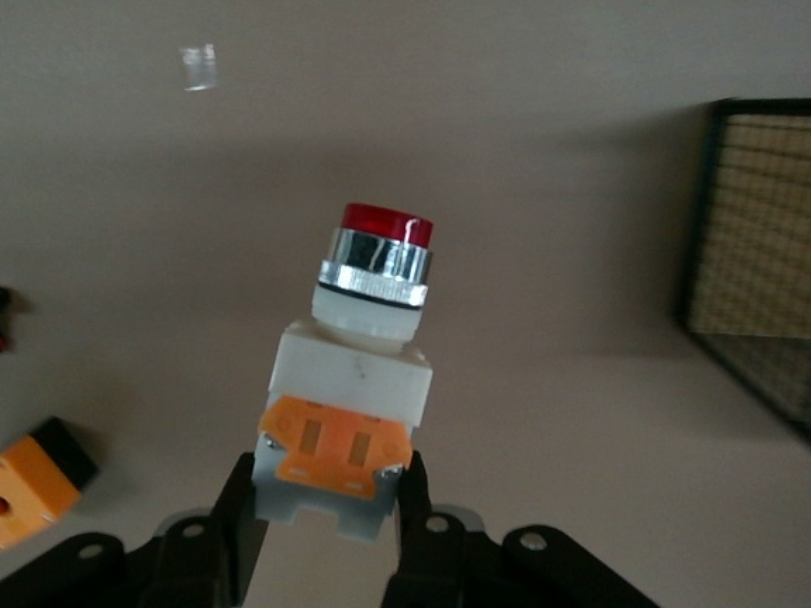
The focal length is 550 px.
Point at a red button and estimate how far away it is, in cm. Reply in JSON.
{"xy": [371, 220], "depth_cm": 13.9}
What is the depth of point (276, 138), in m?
0.397
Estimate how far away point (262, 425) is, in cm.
13.9
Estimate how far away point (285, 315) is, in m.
0.442
